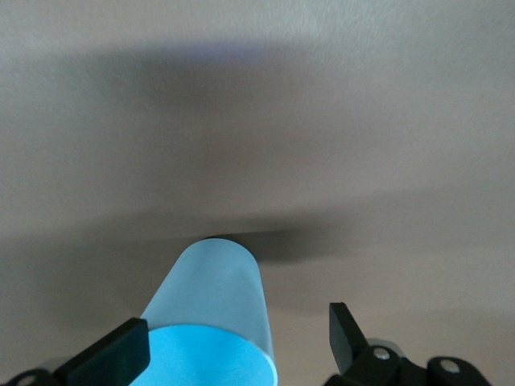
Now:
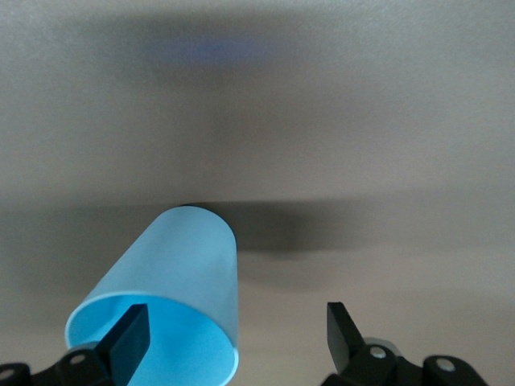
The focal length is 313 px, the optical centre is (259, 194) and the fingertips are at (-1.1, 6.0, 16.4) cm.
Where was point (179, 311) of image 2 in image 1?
[211, 335]
